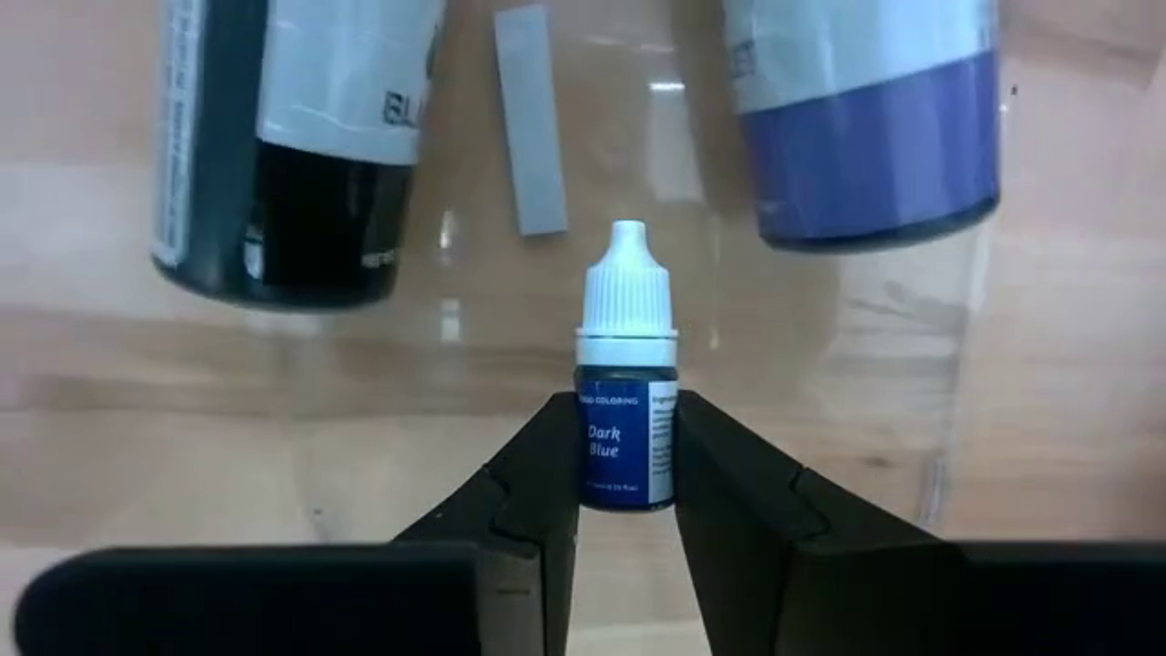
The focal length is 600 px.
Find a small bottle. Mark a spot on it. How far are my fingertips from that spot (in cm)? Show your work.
Where the fingertips would meet: at (636, 426), depth: about 10.9 cm
Small bottle: at (625, 338), depth: about 9.6 cm
Ahead = object depth - fingertip depth = 9.6 - 10.9 = -1.3 cm
Right of the fingertips: about -0.3 cm
Down from the fingertips: about -1.6 cm
Distance = sqrt(ahead^2 + right^2 + down^2) = sqrt((-1.3)^2 + (-0.3)^2 + (-1.6)^2) = 2.1 cm
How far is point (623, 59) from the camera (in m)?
0.11
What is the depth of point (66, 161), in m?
0.11
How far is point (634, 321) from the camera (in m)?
0.10
